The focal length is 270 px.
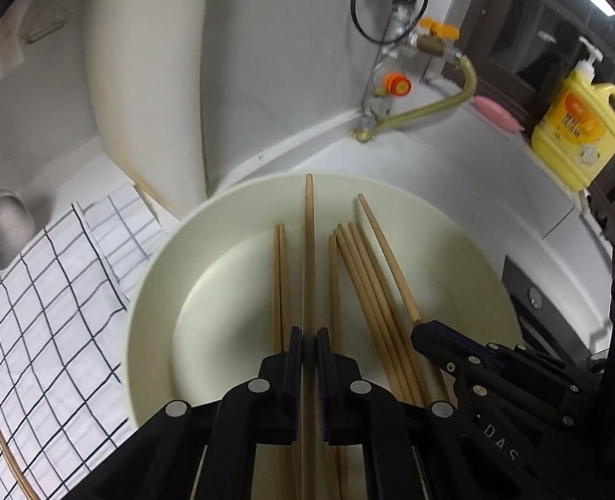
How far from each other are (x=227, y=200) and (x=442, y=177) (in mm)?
358

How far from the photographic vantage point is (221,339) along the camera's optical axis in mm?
181

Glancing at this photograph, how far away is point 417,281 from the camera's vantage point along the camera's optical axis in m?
0.242

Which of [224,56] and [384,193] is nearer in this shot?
[224,56]

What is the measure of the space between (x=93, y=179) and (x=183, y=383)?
32.7 cm

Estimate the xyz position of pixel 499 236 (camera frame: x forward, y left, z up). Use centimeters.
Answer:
(35.8, -32.1, 2.9)

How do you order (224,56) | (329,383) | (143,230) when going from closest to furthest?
(329,383)
(224,56)
(143,230)

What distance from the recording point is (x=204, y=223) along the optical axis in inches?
7.17

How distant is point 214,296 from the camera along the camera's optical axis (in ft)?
0.651

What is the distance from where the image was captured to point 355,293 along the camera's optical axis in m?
0.221

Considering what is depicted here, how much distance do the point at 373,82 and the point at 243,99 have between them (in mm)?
197

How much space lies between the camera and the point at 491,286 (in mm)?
197

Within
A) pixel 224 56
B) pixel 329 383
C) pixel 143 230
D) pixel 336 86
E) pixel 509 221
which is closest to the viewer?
pixel 329 383

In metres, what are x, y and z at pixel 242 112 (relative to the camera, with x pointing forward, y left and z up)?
(0.217, 0.060, 0.128)

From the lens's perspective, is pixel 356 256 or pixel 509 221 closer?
pixel 356 256

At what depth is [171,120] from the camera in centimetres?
16.3

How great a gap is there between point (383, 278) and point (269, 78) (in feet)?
0.707

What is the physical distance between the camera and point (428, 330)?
138mm

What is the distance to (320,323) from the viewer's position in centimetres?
20.0

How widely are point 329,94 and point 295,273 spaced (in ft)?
0.826

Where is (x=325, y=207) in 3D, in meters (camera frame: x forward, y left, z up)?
(0.243, -0.017, 0.040)

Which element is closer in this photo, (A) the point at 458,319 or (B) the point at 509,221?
(A) the point at 458,319

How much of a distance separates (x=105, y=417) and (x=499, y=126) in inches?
23.67
